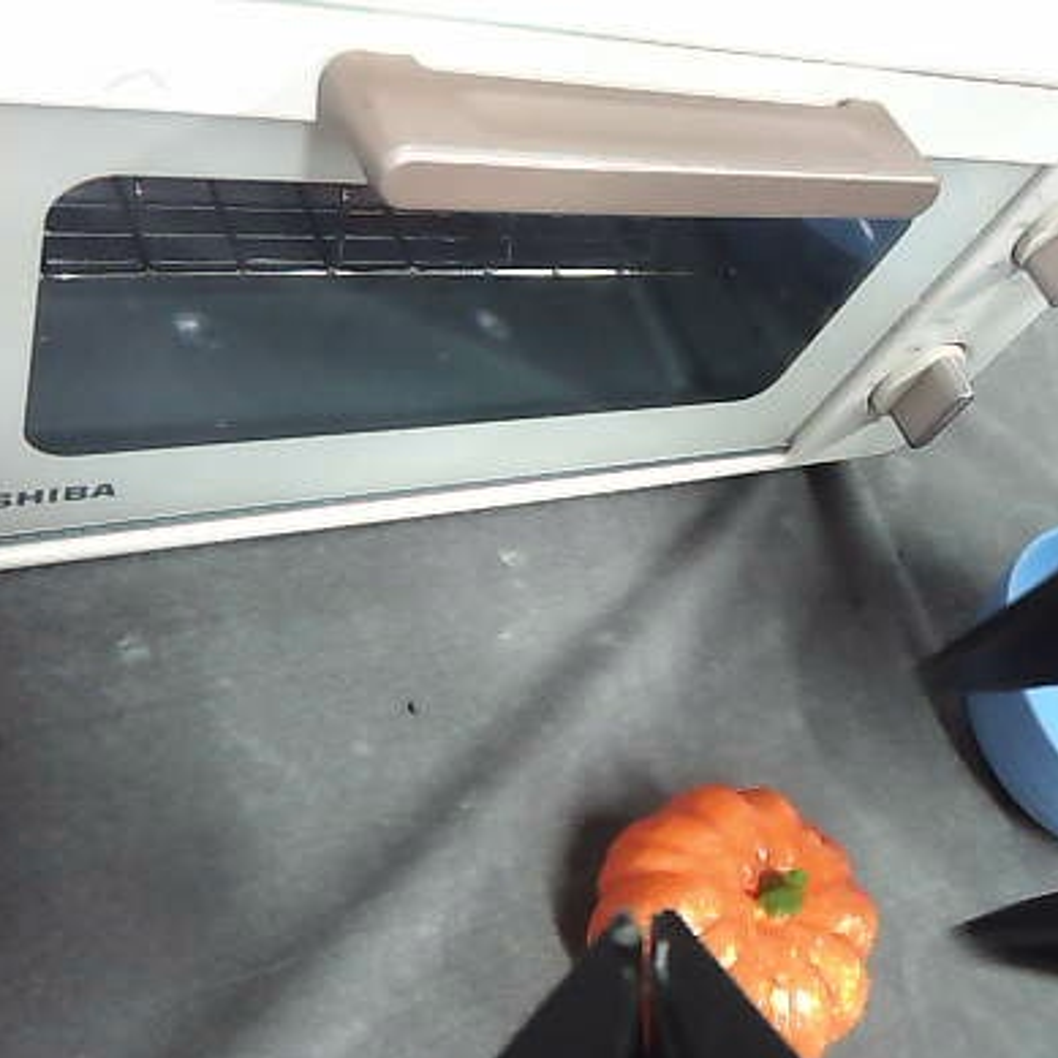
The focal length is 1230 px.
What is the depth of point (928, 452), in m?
0.562
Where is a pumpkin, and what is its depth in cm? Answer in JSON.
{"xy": [741, 912], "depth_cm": 34.5}
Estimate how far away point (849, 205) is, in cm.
28.0
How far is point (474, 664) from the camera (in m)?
0.402
